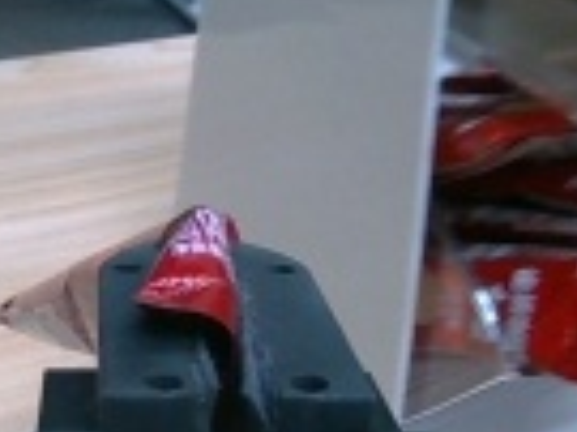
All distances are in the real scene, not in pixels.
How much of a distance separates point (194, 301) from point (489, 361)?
0.144 m

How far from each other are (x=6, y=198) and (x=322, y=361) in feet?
0.973

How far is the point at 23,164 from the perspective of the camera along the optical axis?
0.380 metres

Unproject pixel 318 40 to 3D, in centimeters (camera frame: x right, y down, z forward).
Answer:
(0.6, -4.3, 24.0)

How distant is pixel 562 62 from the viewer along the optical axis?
19.7 centimetres

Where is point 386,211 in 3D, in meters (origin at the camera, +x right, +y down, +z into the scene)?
(0.022, -0.001, 0.232)

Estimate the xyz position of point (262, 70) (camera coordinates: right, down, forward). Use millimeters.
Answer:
(-8, -40, 263)

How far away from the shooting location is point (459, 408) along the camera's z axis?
310 mm

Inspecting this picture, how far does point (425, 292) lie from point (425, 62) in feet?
0.189

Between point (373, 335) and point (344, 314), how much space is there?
1.3cm

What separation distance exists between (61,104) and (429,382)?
247mm

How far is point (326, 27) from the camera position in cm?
23.7

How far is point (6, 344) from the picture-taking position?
11.58 inches

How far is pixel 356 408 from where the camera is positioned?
8.1 cm

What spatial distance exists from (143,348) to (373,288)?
15.7 cm

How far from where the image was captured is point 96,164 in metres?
0.390

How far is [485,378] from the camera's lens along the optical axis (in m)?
0.229

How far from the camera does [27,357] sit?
0.291 meters
